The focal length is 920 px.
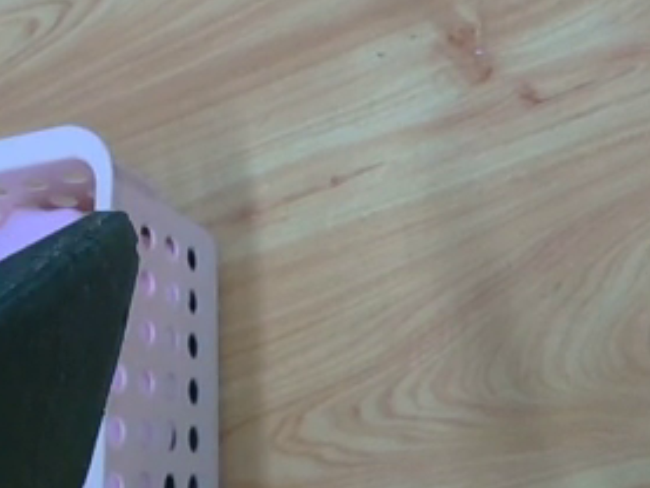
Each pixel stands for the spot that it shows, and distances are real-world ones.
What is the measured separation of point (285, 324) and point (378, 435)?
51mm

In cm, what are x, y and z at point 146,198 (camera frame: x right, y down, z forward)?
(-5.6, -1.5, 29.5)

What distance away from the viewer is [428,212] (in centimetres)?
32.0

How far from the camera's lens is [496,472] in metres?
0.292

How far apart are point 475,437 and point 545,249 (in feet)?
0.210

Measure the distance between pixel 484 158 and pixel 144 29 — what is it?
0.162 meters

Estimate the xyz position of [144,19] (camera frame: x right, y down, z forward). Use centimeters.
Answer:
(-7.7, -9.6, 38.8)

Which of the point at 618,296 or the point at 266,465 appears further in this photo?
the point at 266,465

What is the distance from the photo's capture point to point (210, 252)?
1.098ft

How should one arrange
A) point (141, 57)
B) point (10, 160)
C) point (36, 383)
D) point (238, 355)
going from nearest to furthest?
point (36, 383)
point (10, 160)
point (238, 355)
point (141, 57)

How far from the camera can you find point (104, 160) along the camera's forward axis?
0.270m

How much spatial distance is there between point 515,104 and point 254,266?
11.1 centimetres

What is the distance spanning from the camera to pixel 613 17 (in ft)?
1.013

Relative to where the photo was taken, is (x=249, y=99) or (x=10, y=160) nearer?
(x=10, y=160)

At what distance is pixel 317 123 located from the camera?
345mm

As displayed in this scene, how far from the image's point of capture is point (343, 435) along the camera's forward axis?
0.314 m

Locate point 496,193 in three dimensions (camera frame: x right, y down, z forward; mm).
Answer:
(59, -17, 312)

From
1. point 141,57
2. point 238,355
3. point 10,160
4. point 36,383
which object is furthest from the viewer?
point 141,57

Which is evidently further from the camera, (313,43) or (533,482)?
(313,43)

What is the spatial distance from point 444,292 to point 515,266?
0.025 meters

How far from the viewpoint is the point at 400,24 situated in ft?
1.118

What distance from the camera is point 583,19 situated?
31.3 cm

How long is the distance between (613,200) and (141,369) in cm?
15.7
